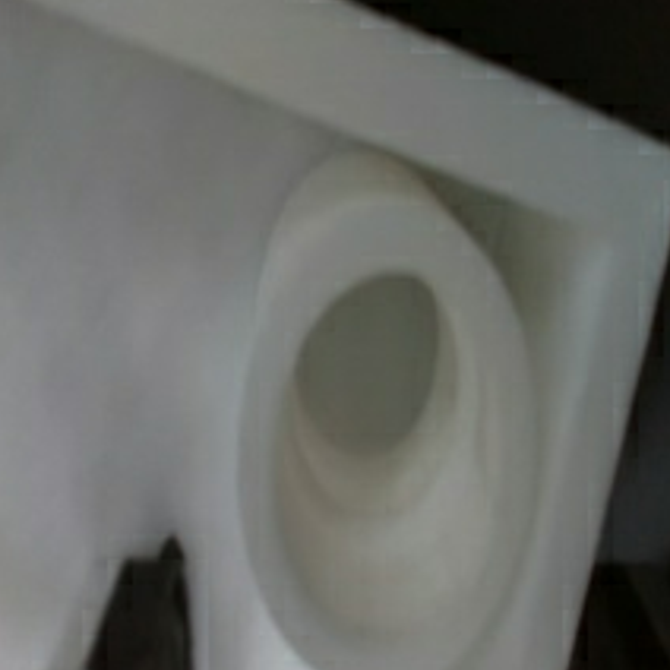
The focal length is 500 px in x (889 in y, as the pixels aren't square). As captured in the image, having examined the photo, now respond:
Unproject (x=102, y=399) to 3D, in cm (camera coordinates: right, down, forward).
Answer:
(-3.6, 0.6, 7.9)

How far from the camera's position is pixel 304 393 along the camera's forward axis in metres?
0.081

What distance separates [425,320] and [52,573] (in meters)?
0.066

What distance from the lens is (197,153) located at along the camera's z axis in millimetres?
75

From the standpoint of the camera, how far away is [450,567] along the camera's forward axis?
0.203 ft

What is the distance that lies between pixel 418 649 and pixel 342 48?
39 millimetres

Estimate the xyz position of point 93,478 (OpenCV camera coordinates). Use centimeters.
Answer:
(-3.9, 1.3, 8.1)

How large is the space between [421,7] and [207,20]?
0.124ft

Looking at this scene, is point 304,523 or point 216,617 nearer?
point 304,523

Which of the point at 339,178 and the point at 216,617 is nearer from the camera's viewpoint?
the point at 339,178

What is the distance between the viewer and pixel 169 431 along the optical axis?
0.265 feet

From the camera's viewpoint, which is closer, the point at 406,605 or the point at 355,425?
the point at 406,605

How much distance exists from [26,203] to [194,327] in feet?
0.084

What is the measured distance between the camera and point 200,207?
7.6cm

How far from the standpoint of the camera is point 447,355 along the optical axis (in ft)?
0.247

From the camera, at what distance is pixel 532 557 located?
60 mm

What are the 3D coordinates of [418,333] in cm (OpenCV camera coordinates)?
(1.3, 0.0, 8.0)

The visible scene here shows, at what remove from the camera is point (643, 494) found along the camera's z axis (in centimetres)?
9.2

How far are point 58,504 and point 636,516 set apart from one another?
102 mm

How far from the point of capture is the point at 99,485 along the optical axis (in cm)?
8.2
